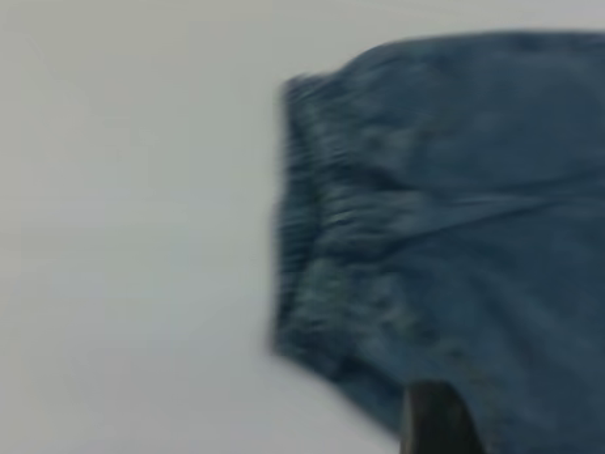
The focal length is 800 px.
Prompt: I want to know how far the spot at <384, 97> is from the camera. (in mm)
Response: Approx. 581 millimeters.

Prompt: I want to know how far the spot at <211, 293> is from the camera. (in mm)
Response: Approx. 494 millimeters.

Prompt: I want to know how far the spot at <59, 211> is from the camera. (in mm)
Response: Approx. 518 millimeters.

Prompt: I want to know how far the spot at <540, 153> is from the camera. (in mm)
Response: Approx. 564 millimeters.

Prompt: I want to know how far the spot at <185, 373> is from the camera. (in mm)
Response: Approx. 461 millimeters.

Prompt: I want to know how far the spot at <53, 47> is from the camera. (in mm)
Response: Approx. 603 millimeters.

